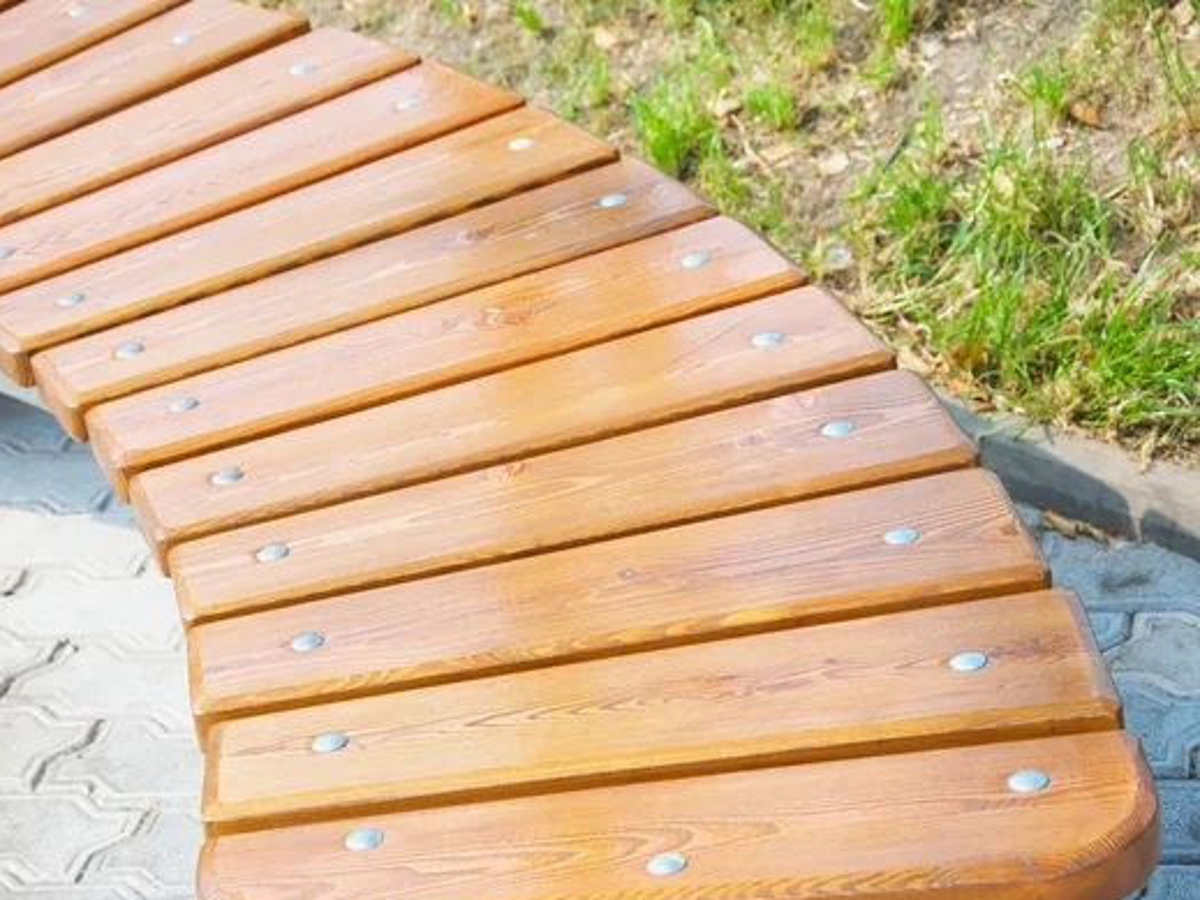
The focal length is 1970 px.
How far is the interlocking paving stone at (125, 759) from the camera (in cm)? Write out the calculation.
Opposite edges: (53, 760), (199, 790)
Actual size: about 26.2 cm
Size in pixels = sqrt((199 - 53)^2 + (790 - 760)^2) = 149 px
Depth = focal length * actual size / size in pixels = 1970 * 26.2 / 149 = 346.4 cm
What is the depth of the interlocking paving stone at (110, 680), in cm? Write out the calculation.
Opposite edges: (29, 678), (192, 720)
Actual size: about 31.6 cm
Size in pixels = sqrt((192 - 29)^2 + (720 - 678)^2) = 168 px
Depth = focal length * actual size / size in pixels = 1970 * 31.6 / 168 = 370.5 cm
